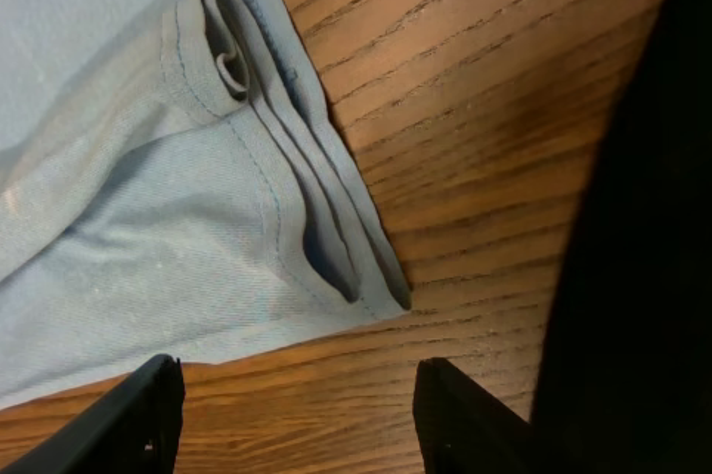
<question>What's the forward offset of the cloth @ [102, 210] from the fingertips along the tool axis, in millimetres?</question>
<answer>84</answer>
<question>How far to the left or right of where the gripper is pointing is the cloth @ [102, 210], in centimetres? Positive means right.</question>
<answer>-7.0</answer>
